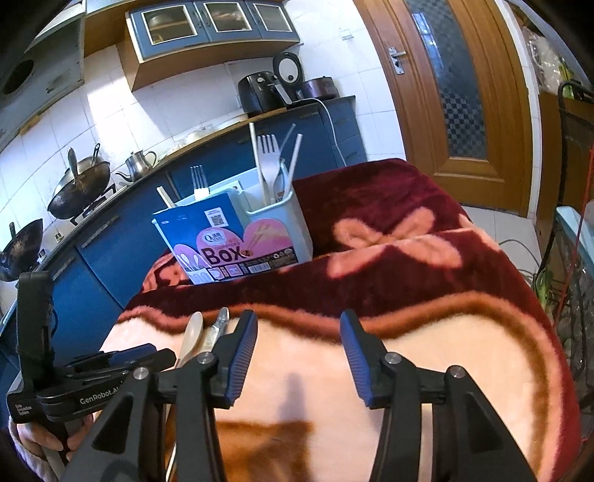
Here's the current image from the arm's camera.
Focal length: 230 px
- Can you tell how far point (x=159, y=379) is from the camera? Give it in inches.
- Roughly 2.7 inches.
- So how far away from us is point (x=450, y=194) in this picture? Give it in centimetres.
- That's 115.9 centimetres.
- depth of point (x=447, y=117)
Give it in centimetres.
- 88.9 centimetres from the camera.
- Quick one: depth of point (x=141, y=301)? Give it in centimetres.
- Depth: 32.7 centimetres.
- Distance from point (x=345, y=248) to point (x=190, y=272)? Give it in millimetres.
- Straight line: 217 millimetres.
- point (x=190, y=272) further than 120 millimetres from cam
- yes
